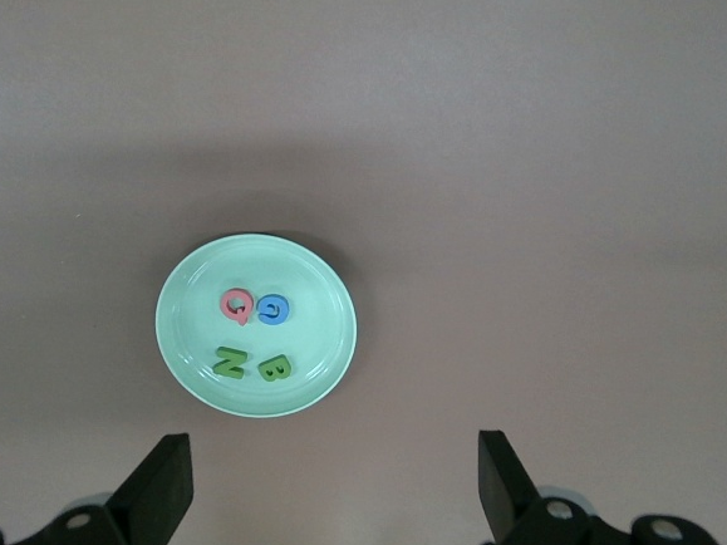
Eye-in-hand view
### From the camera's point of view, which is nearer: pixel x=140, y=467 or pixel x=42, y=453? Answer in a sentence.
Between pixel x=140, y=467 and pixel x=42, y=453, the one that comes first in depth is pixel x=140, y=467.

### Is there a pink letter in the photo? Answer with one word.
Yes

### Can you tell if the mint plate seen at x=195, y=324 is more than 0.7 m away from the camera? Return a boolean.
false

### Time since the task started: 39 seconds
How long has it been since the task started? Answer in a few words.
39 seconds

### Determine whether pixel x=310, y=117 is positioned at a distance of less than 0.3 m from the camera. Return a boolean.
false

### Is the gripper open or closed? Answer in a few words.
It is open

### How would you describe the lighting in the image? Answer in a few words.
Soft and somewhat dim

